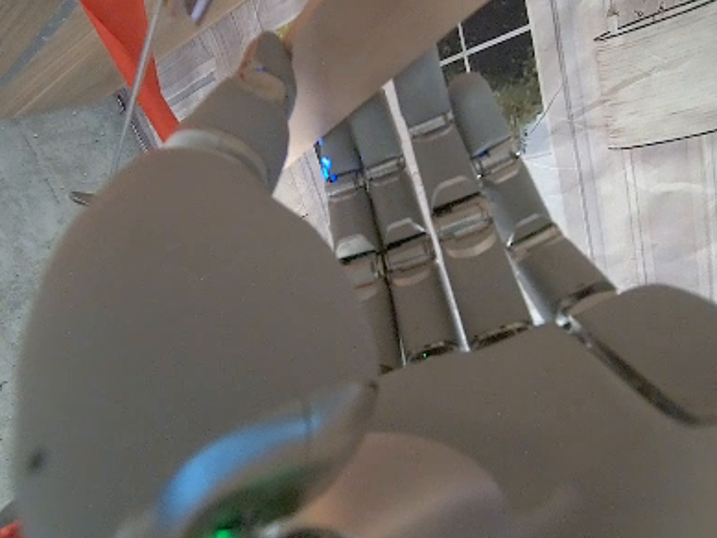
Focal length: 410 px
Measure the straight-line distance from the spot at pixel x=507, y=39 to the spot at pixel x=203, y=63. Report lengths in m. Use a full sentence.
Answer: The straight-line distance between the spot at pixel x=507, y=39 and the spot at pixel x=203, y=63 is 0.519 metres.
If I'm looking through this camera, how far away is the spot at pixel x=572, y=233, in m? Use a full sentence.
Answer: The distance from the camera to the spot at pixel x=572, y=233 comes out to 0.506 metres.
Give me the range from the camera to the spot at pixel x=714, y=35. Report lengths in m. Use a full sentence.
Answer: From the lens, the spot at pixel x=714, y=35 is about 0.374 metres away.
What's the distance from my viewpoint to the spot at pixel x=507, y=39, in m? Use a full sentence.
Answer: In this image, the depth of the spot at pixel x=507, y=39 is roughly 0.462 metres.
Estimate how far from the lens the spot at pixel x=647, y=111 is. Report lengths in m. Use a full sentence.
Answer: The distance from the camera to the spot at pixel x=647, y=111 comes out to 0.421 metres.
Is the spot at pixel x=587, y=19 less than 1 metre away from where the picture was taken?
Answer: yep
